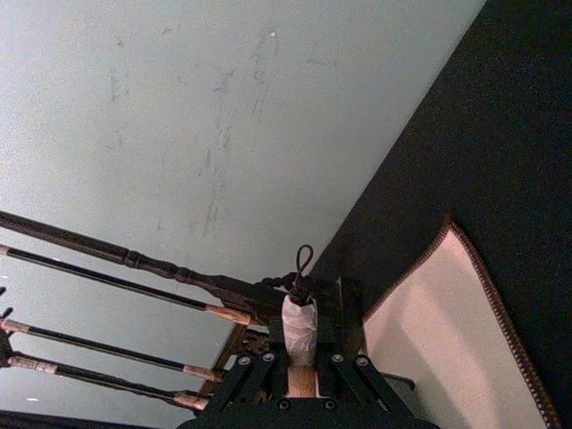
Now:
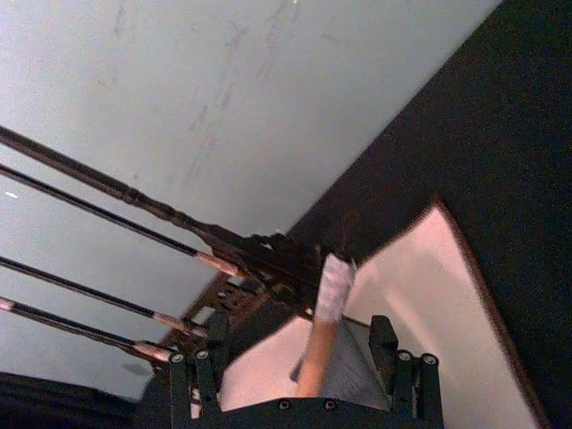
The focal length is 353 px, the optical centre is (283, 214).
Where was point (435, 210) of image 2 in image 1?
[449, 232]
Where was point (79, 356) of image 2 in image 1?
[142, 398]
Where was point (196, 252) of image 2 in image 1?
[205, 306]
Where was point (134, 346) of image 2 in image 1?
[174, 398]
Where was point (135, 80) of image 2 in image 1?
[138, 139]
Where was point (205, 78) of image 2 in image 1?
[202, 124]
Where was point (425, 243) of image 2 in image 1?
[443, 272]
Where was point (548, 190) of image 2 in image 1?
[571, 203]
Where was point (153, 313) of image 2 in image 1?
[183, 366]
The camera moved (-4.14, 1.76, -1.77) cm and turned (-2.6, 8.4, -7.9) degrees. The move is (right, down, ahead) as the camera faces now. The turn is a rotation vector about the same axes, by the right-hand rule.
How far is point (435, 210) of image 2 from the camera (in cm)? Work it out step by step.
In image 1: (449, 232)
Lens distortion: small
With the camera's turn undone = (449, 232) rotated by (2.6, -8.4, 7.9) degrees = (387, 233)
Shift in x = 387 - 435 = -48 px
Pixels from centre = 387 - 283 = 104 px
Depth = (focal length * move right - pixels from centre * move ahead) / shift = (353 * (-4.14) - 104 * (-1.77)) / (-48) = (-1461.42 - (-184.08)) / (-48) = -1277.34 / (-48) = 26.6 cm
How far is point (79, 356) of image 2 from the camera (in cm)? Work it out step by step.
In image 1: (142, 398)
Lens distortion: small
With the camera's turn undone = (142, 398) rotated by (2.6, -8.4, 7.9) degrees = (57, 366)
Shift in x = 57 - 79 = -22 px
Pixels from centre = 57 - 283 = -226 px
Depth = (focal length * move right - pixels from centre * move ahead) / shift = (353 * (-4.14) - (-226) * (-1.77)) / (-22) = (-1461.42 - 400.02) / (-22) = -1861.44 / (-22) = 84.6 cm
